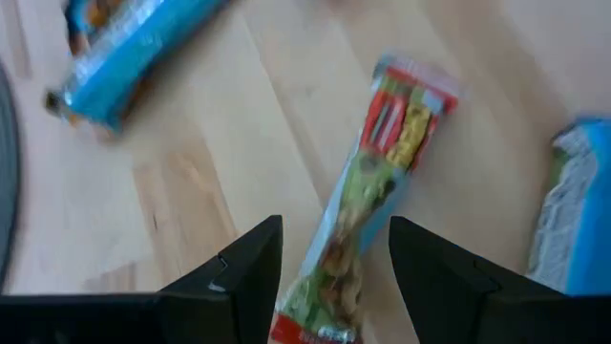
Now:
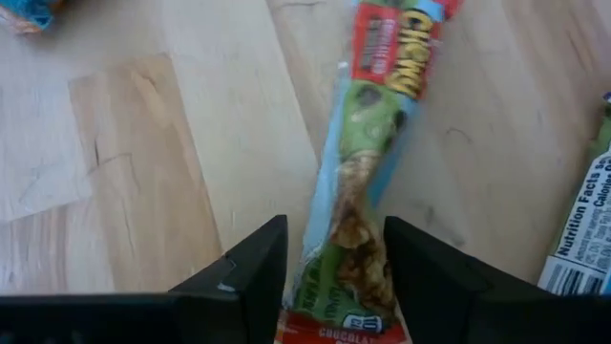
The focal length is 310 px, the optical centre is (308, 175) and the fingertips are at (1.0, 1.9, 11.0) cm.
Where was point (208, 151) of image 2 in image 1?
[239, 211]
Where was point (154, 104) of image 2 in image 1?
[195, 179]
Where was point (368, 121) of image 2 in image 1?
[363, 184]
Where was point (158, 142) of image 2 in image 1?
[200, 209]
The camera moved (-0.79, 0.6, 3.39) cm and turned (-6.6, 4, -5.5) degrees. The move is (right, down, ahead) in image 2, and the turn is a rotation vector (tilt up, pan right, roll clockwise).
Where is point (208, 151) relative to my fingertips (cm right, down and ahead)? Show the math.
Same point in image 1: (239, 211)
Lens distortion: small
Without the rotation = (239, 211) rotated by (6.6, -4, 5.5) degrees = (215, 168)
Shift in y = 168 - 151 = 17 px
Pixels from centre = 168 - 175 = -7 px
Depth = (focal length · move down - pixels from centre · move ahead) / shift = (310 · 0.6 - (-7) · 3.39) / 17 = (186 - (-23.73)) / 17 = 209.73 / 17 = 12.3 cm
Right of the camera = (x - centre x) · depth / focal length = (208 - 308) · 12.3 / 310 = -4.0 cm
Down from the camera = (y - centre y) · depth / focal length = (151 - 175) · 12.3 / 310 = -1.0 cm
Offset = (right, down, depth) - fingertips = (-4.0, -1.0, 12.3) - (1.0, 1.9, 11.0) = (-5.0, -2.9, 1.3) cm
Would the fingertips close on that exact spot? no
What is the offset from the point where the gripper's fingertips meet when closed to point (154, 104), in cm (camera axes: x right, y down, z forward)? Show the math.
Same point in image 1: (195, 179)
Lens distortion: small
Without the rotation = (195, 179) rotated by (6.6, -4, 5.5) degrees = (171, 130)
Shift in y = 130 - 104 = 26 px
Pixels from centre = 130 - 175 = -45 px
Depth = (focal length · move down - pixels from centre · move ahead) / shift = (310 · 0.6 - (-45) · 3.39) / 26 = (186 - (-152.55)) / 26 = 338.55 / 26 = 13.0 cm
Right of the camera = (x - centre x) · depth / focal length = (154 - 308) · 13.0 / 310 = -6.5 cm
Down from the camera = (y - centre y) · depth / focal length = (104 - 175) · 13.0 / 310 = -3.0 cm
Offset = (right, down, depth) - fingertips = (-6.5, -3.0, 13.0) - (1.0, 1.9, 11.0) = (-7.5, -4.9, 2.0) cm
Would the fingertips close on that exact spot? no
